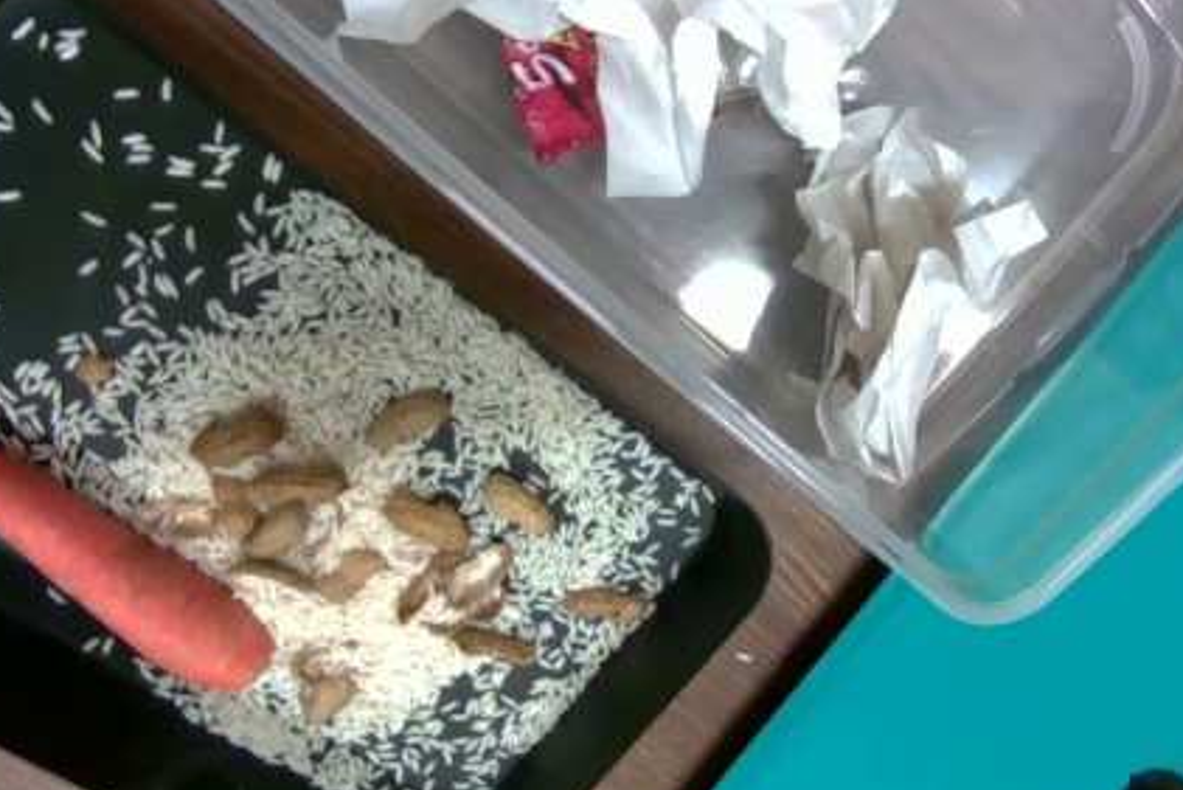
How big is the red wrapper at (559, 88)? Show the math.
Real size ≈ 2.7 cm
Edge pixels: (548, 39), (575, 151)
Size in the image = √((575 - 548)² + (151 - 39)²) = 115 px
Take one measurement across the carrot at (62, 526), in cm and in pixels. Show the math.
Real size ≈ 2.2 cm
Edge pixels: (36, 567), (81, 499)
Size in the image = √((81 - 36)² + (567 - 499)²) = 82 px
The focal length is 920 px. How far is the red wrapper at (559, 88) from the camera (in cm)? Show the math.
Distance = focal length × real size / size in the image = 920 × 2.7 / 115 = 21.6 cm
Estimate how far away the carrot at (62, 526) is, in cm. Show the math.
Distance = focal length × real size / size in the image = 920 × 2.2 / 82 = 24.7 cm
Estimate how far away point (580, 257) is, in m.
0.268
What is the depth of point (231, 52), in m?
0.248
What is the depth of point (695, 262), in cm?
28.0
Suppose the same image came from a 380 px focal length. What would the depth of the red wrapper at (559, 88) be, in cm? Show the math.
Distance = focal length × real size / size in the image = 380 × 2.7 / 115 = 8.9 cm
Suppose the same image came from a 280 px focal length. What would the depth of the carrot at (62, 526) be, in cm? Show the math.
Distance = focal length × real size / size in the image = 280 × 2.2 / 82 = 7.5 cm
